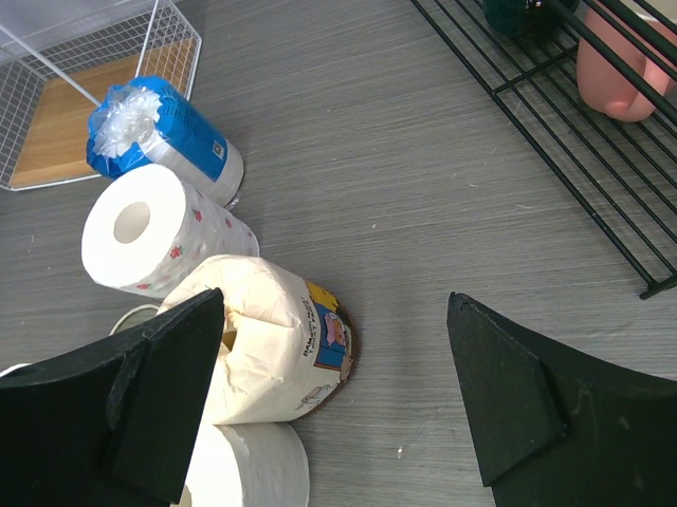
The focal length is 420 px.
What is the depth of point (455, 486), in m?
0.300
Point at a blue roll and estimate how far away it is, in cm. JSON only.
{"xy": [164, 131], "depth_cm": 36.5}
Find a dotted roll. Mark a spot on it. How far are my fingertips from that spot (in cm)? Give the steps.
Where the fingertips would meet: at (332, 303), depth: about 14.9 cm
Dotted roll: at (160, 233), depth: about 32.3 cm
Forward = object depth - fingertip depth = 32.3 - 14.9 = 17.4 cm
Right of the fingertips: about -13.8 cm
Down from the fingertips: about -3.3 cm
Distance = sqrt(forward^2 + right^2 + down^2) = sqrt(17.4^2 + (-13.8)^2 + (-3.3)^2) = 22.5 cm
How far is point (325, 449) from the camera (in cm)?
33.9
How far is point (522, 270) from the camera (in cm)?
33.2
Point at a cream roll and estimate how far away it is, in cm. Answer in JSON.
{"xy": [270, 350], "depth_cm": 25.7}
